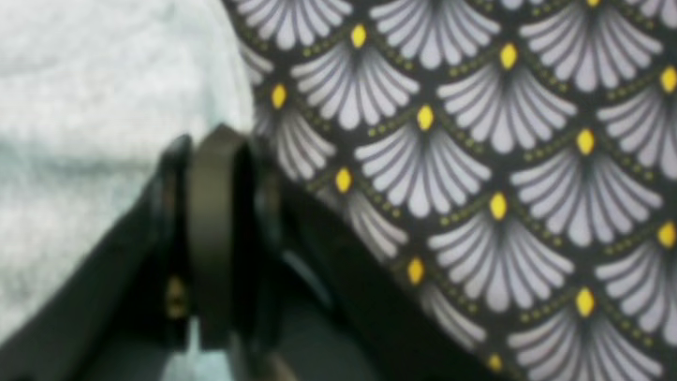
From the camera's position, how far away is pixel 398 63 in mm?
146

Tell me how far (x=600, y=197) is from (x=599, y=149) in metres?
0.013

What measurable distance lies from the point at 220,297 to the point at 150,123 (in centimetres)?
5.5

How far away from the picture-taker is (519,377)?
0.133 metres

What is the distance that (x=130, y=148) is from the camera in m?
0.121

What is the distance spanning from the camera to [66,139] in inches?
4.67

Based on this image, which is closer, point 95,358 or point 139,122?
point 95,358

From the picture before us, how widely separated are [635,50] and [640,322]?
0.230 ft

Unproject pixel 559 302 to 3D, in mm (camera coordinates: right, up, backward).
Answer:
(53, -28, -137)

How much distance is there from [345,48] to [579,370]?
3.93 inches

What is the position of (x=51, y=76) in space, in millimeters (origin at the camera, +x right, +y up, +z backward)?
(-75, 30, -124)

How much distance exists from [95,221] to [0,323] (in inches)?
1.36

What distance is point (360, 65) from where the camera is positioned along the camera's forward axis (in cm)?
14.5

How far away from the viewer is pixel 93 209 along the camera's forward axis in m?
0.120

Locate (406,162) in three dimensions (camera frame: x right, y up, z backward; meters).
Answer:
(0.017, 0.007, -0.141)

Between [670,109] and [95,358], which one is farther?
[670,109]

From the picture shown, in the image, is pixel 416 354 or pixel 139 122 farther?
pixel 139 122

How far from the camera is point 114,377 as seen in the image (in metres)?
0.066

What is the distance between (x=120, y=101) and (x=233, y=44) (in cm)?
3.3

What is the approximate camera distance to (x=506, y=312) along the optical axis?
0.445 ft

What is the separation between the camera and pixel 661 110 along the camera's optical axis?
0.491 ft
